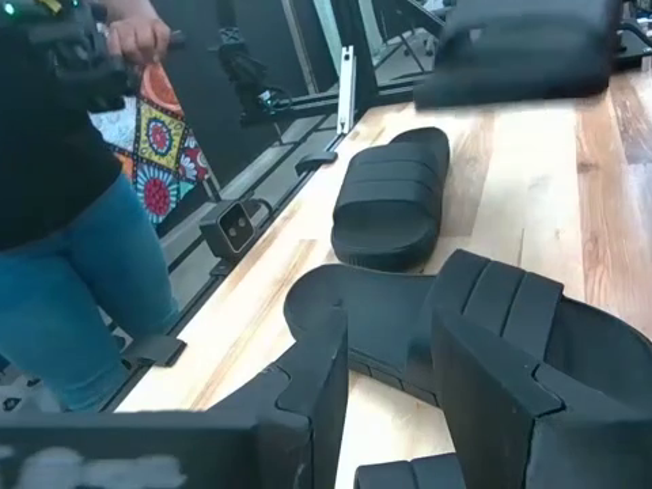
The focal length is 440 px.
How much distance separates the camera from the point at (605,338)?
Approximately 9.1 in
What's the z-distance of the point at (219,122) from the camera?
Approximately 104.1 in
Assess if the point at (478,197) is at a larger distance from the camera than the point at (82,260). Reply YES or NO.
NO
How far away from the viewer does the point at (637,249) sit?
Approximately 12.2 in
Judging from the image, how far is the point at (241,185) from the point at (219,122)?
Approximately 15.2 in
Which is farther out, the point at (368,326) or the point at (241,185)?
The point at (241,185)
